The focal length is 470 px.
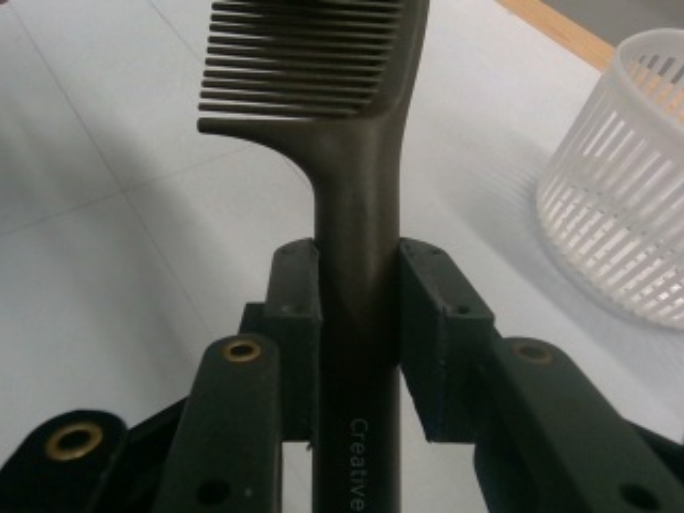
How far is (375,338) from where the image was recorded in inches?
3.54

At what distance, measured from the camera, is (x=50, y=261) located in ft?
0.704

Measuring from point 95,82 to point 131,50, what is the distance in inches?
1.67

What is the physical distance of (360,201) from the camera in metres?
0.086

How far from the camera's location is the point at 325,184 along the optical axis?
0.085m

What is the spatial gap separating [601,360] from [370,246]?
0.666 feet

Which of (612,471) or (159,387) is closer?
(612,471)

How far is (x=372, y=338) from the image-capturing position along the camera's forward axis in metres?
0.090

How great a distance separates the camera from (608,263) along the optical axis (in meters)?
0.246

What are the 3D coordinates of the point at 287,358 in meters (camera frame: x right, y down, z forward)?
(-0.009, 0.016, 0.073)

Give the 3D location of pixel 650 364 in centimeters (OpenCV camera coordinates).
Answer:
(15.5, 5.5, 24.3)

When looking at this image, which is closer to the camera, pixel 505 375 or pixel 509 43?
pixel 505 375

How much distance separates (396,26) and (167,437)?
8.1cm

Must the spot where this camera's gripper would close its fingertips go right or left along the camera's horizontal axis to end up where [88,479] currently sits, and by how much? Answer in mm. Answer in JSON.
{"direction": "left", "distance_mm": 30}

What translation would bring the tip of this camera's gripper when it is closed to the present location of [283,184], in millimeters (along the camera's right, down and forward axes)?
(-36, -48, 157)

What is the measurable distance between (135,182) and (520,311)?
0.219 metres

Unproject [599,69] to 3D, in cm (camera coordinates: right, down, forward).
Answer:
(24.1, -17.6, 45.0)

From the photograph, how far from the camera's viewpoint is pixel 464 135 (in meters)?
0.325

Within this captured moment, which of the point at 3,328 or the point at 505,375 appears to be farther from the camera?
the point at 3,328

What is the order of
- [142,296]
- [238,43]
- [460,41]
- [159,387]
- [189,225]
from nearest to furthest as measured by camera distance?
[238,43], [159,387], [142,296], [189,225], [460,41]

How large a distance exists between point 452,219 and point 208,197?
0.141 m

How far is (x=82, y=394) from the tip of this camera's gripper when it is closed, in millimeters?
139

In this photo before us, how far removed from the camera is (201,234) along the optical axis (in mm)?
240

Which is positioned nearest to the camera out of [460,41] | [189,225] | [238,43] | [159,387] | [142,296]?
[238,43]

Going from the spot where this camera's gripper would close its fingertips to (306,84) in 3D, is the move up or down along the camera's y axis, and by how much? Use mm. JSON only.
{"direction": "up", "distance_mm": 38}

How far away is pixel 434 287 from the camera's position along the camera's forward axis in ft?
0.268

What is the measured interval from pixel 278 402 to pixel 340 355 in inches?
1.14
